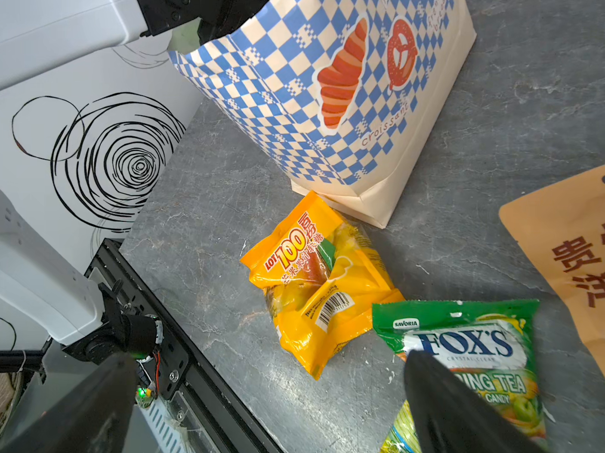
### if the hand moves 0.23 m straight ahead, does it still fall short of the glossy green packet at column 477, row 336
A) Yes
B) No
B

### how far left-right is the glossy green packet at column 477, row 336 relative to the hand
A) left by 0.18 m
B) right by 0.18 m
B

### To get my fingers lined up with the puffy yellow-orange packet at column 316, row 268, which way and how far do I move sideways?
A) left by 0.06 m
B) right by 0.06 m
B

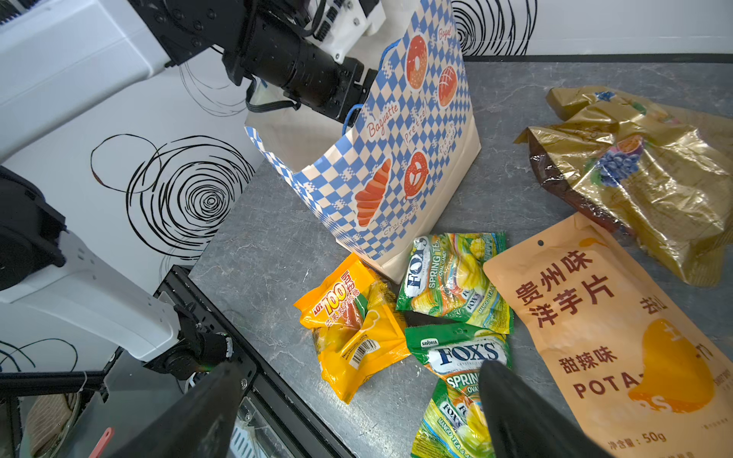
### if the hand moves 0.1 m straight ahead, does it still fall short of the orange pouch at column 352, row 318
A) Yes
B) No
A

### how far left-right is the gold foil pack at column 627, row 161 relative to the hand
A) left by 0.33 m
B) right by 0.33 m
B

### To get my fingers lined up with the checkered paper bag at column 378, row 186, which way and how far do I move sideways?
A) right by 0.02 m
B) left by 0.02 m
A

